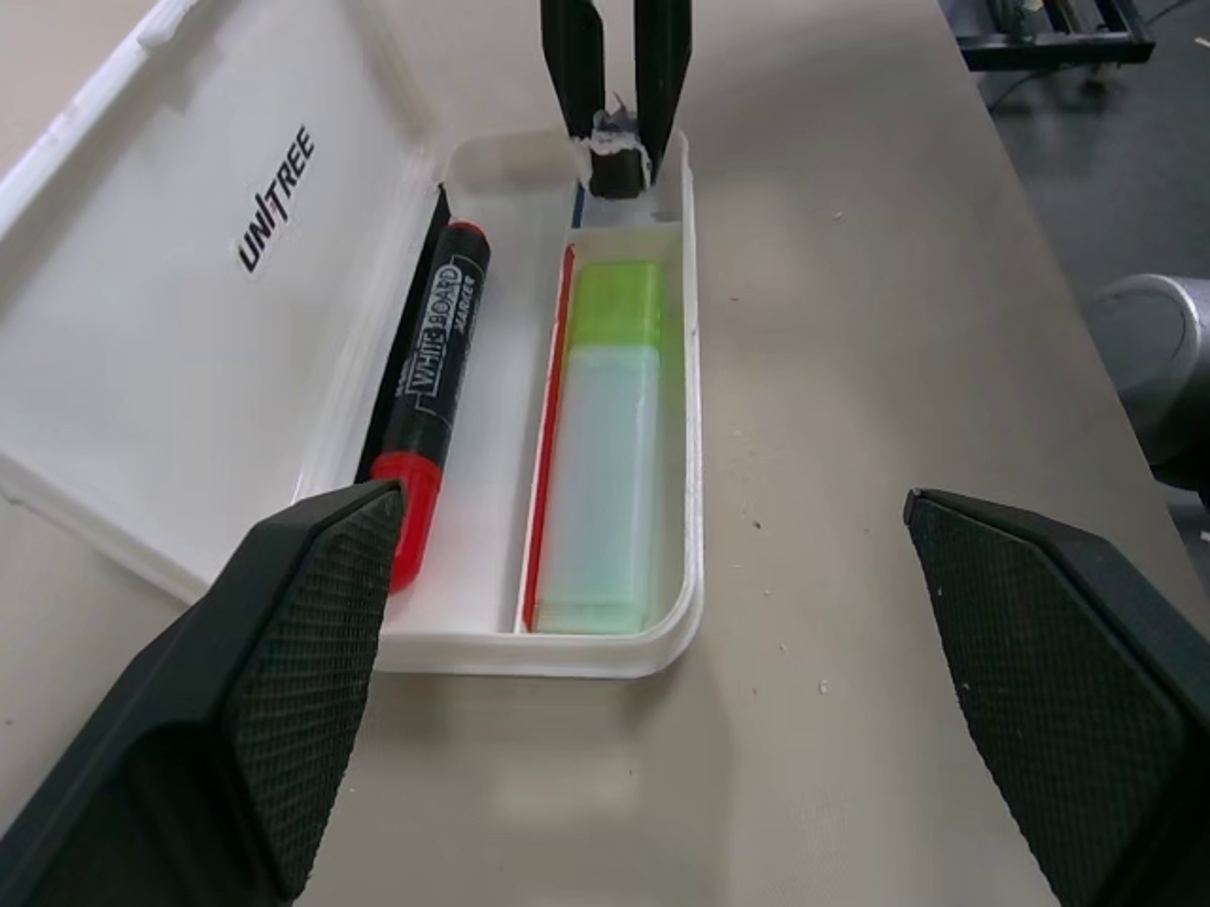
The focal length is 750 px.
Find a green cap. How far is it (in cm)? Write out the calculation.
Pixel: (619, 293)
Endpoints: (573, 304), (662, 304)
Apparent size = 662 - 573 = 89 px
True size: about 2.5 cm
Depth = focal length * true size / apparent size = 750 * 2.5 / 89 = 21.1 cm
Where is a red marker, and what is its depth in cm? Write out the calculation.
Pixel: (426, 395)
Endpoints: (395, 398), (454, 412)
Apparent size = sqrt((454 - 395)^2 + (412 - 398)^2) = 61 px
True size: about 1.5 cm
Depth = focal length * true size / apparent size = 750 * 1.5 / 61 = 18.4 cm
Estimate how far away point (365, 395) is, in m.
0.20
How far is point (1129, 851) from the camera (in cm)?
6.2
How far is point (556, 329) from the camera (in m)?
0.21
